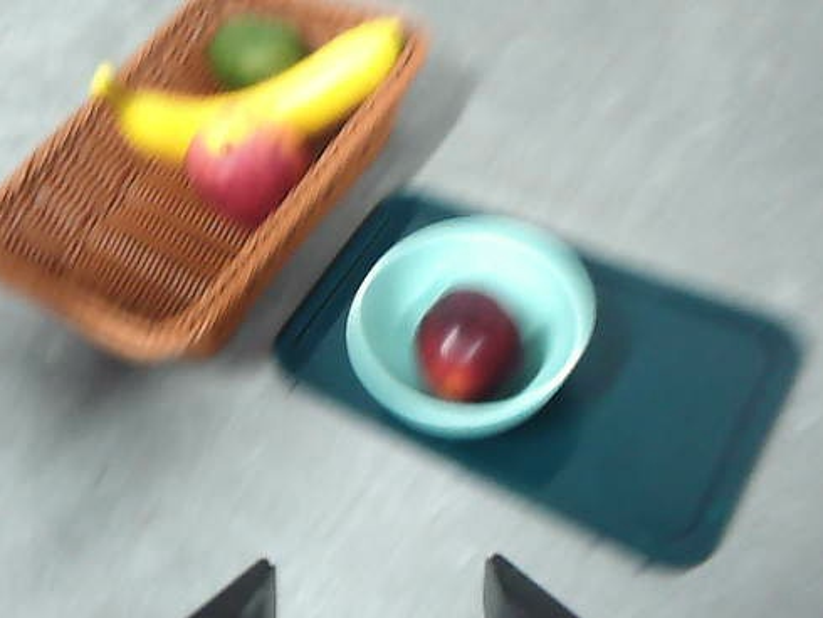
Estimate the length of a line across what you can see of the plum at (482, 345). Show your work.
Physical span ≈ 5.3 cm
Edges: (417, 345), (521, 345)
Span in pixels = 521 − 417 = 104 px
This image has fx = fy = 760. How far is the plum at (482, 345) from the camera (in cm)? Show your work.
Depth = focal length × physical span ÷ span in pixels = 760 × 5.3 ÷ 104 = 38.7 cm
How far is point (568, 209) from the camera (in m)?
0.482
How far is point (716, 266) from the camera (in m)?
0.444
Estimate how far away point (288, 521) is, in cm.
41.2
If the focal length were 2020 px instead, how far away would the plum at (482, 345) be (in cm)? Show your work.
Depth = focal length × physical span ÷ span in pixels = 2020 × 5.3 ÷ 104 = 102.9 cm
